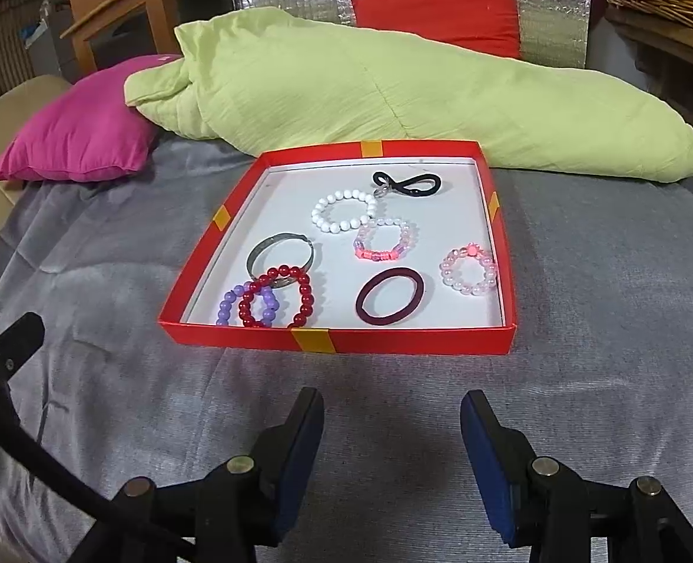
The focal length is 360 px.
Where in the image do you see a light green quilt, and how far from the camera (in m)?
(383, 93), 0.393 m

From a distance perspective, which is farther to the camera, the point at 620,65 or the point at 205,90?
the point at 620,65

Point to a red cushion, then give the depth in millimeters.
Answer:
(442, 20), 684 millimeters

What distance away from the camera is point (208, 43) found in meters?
0.44

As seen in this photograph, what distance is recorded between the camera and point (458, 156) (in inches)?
15.36

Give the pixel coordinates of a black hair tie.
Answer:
(407, 183)

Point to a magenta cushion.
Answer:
[77,141]

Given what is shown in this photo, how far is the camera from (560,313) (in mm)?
233

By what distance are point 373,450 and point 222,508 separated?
5.75 inches

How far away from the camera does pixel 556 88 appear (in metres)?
0.34

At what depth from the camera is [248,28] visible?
475 millimetres

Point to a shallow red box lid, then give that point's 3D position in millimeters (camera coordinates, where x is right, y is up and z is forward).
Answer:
(401, 342), at (34, -39, 224)

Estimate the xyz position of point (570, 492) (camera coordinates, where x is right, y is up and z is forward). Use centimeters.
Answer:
(4.8, -4.6, 5.8)

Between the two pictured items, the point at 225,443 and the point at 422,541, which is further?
the point at 225,443

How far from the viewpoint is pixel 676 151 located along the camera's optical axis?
11.16 inches

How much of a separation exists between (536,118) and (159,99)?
54.7cm

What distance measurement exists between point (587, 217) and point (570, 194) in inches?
1.75

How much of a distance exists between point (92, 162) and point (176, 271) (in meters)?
0.37

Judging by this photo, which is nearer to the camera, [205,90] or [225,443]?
[225,443]

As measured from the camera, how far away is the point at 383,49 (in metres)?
0.39

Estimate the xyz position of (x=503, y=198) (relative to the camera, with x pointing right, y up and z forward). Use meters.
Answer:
(0.159, 0.087, 0.341)

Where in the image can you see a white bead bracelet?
(343, 209)

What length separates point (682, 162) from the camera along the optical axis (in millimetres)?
288
